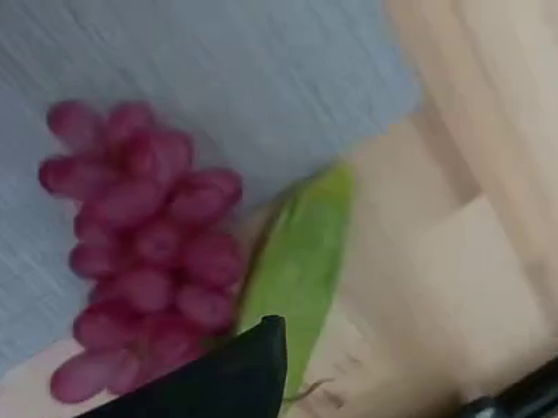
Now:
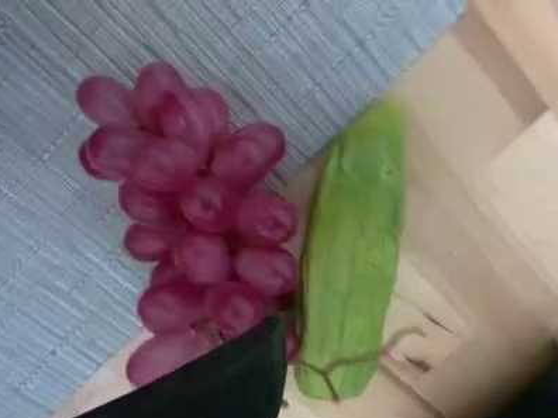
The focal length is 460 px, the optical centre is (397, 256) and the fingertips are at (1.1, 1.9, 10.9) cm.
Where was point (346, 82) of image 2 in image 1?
[308, 145]
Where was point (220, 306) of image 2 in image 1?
[156, 333]
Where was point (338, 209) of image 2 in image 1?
[281, 259]
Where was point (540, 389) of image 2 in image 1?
out of view
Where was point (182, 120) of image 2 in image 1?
[149, 161]
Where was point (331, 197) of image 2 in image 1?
[277, 248]
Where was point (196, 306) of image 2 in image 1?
[132, 329]
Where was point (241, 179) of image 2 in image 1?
[197, 223]
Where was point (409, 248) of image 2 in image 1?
[341, 296]
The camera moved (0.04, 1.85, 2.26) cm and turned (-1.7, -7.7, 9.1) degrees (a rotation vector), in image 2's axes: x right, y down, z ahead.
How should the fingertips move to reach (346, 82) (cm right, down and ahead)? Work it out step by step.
Match in image 1: (308, 145)
Lens distortion: small
With the camera's turn undone = (308, 145) rotated by (1.7, 7.7, -9.1) degrees = (353, 143)
Parallax in y = 143 - 82 = 61 px
Pixels from centre = 143 - 256 = -113 px
Depth = (focal length × move down - pixels from centre × move ahead) / parallax = (460 × 1.85 - (-113) × 2.26) / 61 = (851 - (-255.38)) / 61 = 1106.38 / 61 = 18.1 cm
Right of the camera = (x - centre x) × depth / focal length = (346 - 397) × 18.1 / 460 = -2.0 cm
Down from the camera = (y - centre y) × depth / focal length = (82 - 256) × 18.1 / 460 = -6.8 cm
Offset = (right, down, depth) - fingertips = (-2.0, -6.8, 18.1) - (1.1, 1.9, 10.9) = (-3.1, -8.7, 7.2) cm
Between the fingers? no
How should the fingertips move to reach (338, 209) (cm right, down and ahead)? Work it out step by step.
Match in image 1: (281, 259)
Lens distortion: small
With the camera's turn undone = (281, 259) rotated by (1.7, 7.7, -9.1) degrees = (346, 259)
Parallax in y = 259 - 209 = 50 px
Pixels from centre = 259 - 256 = 3 px
Depth = (focal length × move down - pixels from centre × move ahead) / parallax = (460 × 1.85 - 3 × 2.26) / 50 = (851 - 6.78) / 50 = 844.22 / 50 = 16.9 cm
Right of the camera = (x - centre x) × depth / focal length = (338 - 397) × 16.9 / 460 = -2.2 cm
Down from the camera = (y - centre y) × depth / focal length = (209 - 256) × 16.9 / 460 = -1.7 cm
Offset = (right, down, depth) - fingertips = (-2.2, -1.7, 16.9) - (1.1, 1.9, 10.9) = (-3.3, -3.6, 6.0) cm
Between the fingers? no
